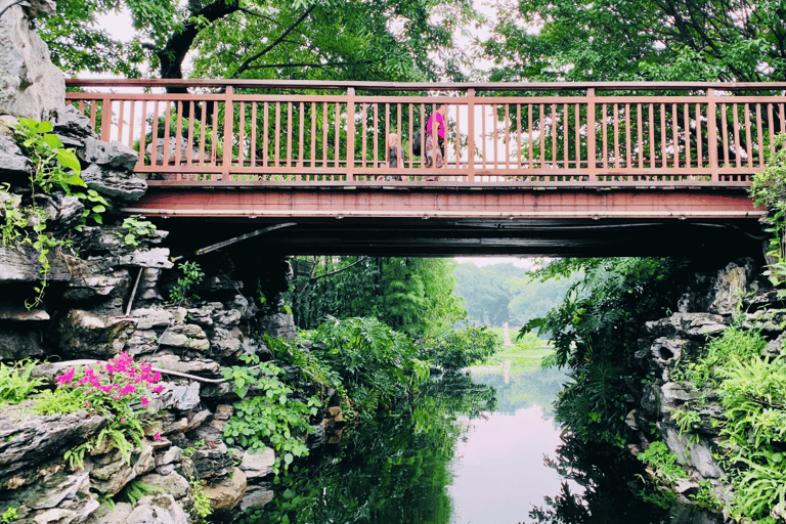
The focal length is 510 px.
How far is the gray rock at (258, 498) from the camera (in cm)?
526.8
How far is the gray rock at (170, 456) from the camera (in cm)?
447.3
